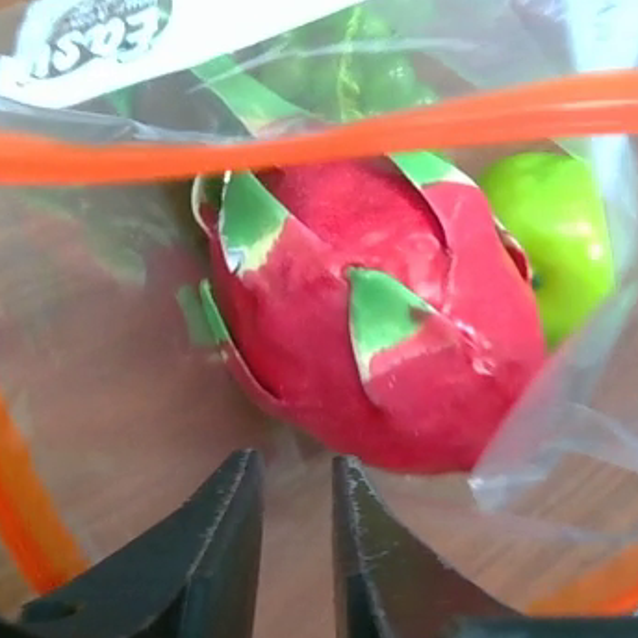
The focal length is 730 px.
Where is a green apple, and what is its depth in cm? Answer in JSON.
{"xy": [555, 229], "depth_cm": 25.9}
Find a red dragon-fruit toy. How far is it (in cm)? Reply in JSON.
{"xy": [382, 331], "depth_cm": 18.8}
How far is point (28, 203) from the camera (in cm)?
22.7
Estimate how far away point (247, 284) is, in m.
0.201
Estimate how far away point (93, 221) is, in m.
0.235
